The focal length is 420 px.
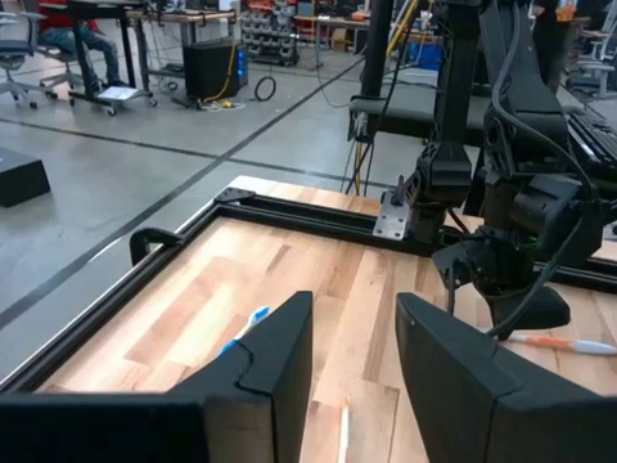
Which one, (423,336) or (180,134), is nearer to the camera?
(423,336)

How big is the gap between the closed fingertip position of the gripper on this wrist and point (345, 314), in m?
0.451

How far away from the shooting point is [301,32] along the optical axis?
5631 millimetres

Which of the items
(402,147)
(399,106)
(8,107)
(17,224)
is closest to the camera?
(399,106)

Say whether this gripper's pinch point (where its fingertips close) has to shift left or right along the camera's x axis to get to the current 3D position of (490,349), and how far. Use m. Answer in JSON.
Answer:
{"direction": "right", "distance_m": 0.020}

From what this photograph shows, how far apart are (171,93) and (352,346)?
4.419 meters

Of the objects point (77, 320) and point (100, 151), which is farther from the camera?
point (100, 151)

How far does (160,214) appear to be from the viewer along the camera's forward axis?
2406mm

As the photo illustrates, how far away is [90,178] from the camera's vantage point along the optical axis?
274.2cm

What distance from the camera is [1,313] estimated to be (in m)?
1.669

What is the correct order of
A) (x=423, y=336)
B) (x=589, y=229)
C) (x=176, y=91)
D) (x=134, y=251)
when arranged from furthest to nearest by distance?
(x=176, y=91), (x=134, y=251), (x=589, y=229), (x=423, y=336)

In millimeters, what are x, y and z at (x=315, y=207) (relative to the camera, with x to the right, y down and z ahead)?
(14, -44, 772)

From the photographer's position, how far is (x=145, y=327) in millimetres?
510

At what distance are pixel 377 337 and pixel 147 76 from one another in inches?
170.08

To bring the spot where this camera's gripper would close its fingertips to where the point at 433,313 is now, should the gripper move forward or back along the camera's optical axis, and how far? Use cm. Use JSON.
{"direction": "back", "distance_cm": 1.9}

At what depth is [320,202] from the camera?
2.645 feet

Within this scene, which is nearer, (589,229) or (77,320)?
(589,229)

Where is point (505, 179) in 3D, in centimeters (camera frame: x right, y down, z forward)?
(20.0, -5.3, 41.7)

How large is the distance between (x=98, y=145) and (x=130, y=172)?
61.7 cm

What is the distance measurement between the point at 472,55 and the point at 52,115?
13.607 feet

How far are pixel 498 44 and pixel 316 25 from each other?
541.5cm

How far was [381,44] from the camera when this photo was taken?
0.926 m

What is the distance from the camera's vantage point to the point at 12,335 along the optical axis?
5.158 feet

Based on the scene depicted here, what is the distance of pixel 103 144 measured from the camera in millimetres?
3225

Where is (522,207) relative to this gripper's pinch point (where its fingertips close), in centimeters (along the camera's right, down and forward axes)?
(19.7, -4.3, 29.2)

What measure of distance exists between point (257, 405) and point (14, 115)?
4582mm

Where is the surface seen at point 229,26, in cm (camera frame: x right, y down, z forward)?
(-92.1, -239.6, 488.4)
